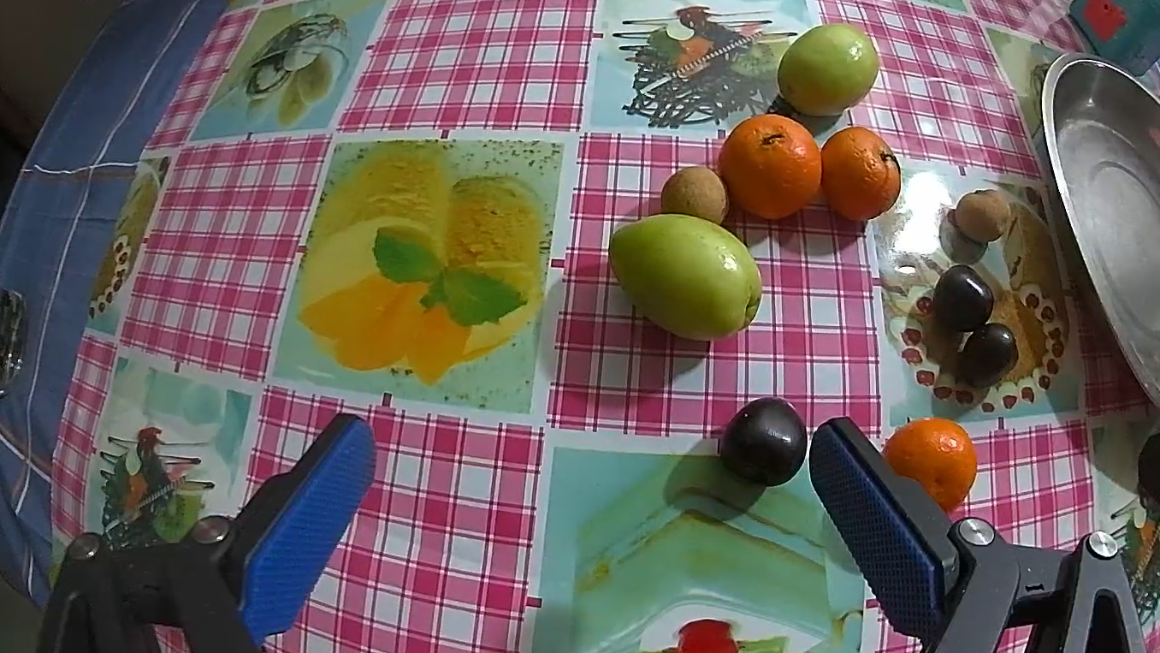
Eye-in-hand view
> Which half of the picture (right or left) would you mask so that the dark round fruit near (761, 447) disappears?
right
> In a horizontally flipped print of this photo, which half, left or right, should you tell a friend to check for the dark round fruit near (761, 447)?
left
